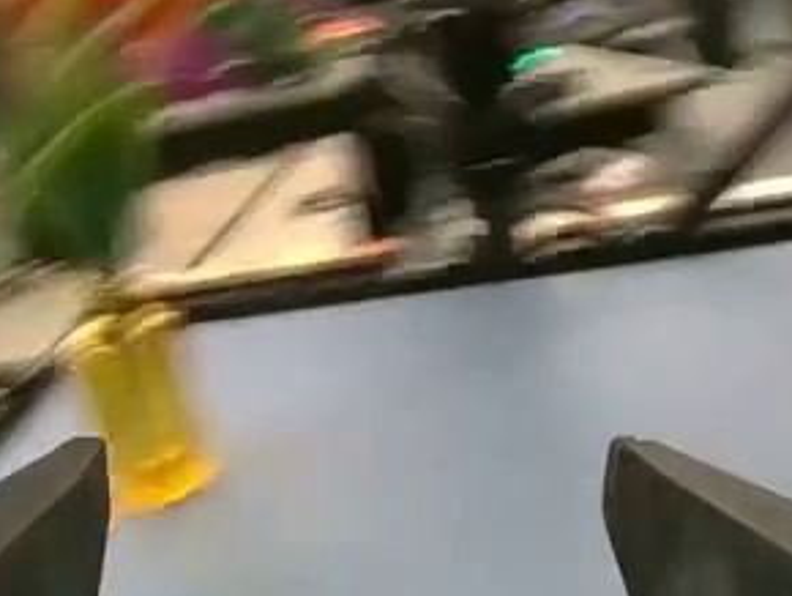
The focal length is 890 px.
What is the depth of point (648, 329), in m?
0.562
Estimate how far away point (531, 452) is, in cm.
46.0
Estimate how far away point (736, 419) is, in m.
0.445
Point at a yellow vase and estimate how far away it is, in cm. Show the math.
Position in the image: (124, 351)
Edge pixels: (118, 311), (165, 506)
Span in pixels = sqrt((165 - 118)**2 + (506 - 311)**2) = 201 px
True span ~ 11.2 cm
Depth = focal length * true span / span in pixels = 890 * 11.2 / 201 = 49.6 cm
